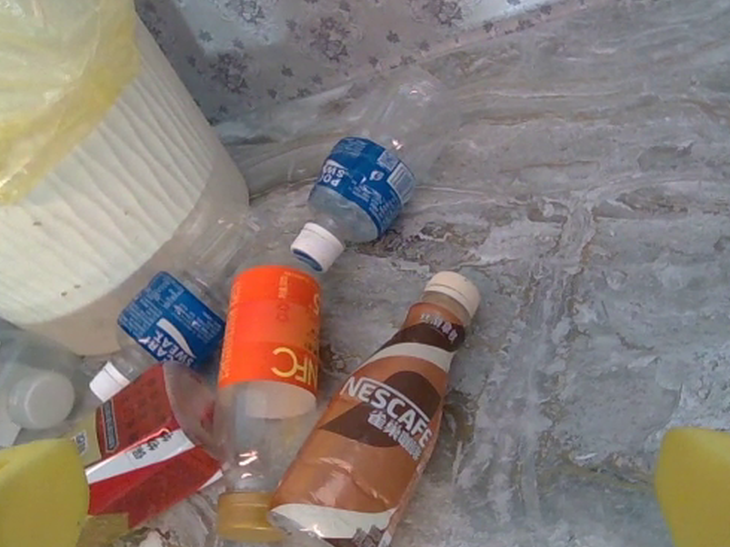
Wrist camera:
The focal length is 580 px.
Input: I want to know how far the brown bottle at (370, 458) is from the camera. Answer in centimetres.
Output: 27.2 cm.
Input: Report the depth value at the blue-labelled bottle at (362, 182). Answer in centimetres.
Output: 38.3 cm.
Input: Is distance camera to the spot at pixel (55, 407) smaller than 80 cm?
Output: Yes.
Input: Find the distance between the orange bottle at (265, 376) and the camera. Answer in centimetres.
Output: 32.2 cm.
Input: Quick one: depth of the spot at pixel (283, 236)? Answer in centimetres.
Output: 46.3 cm.
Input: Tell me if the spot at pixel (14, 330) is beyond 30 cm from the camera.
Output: Yes.
